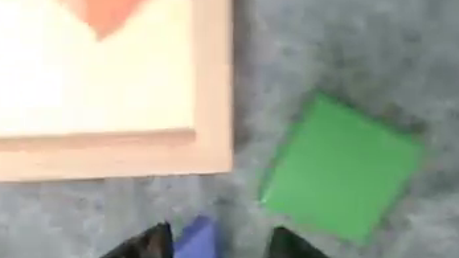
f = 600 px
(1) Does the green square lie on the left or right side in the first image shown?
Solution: right
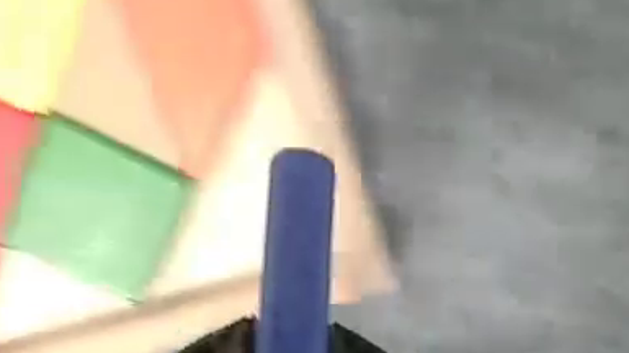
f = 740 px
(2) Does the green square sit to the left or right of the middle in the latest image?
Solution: left
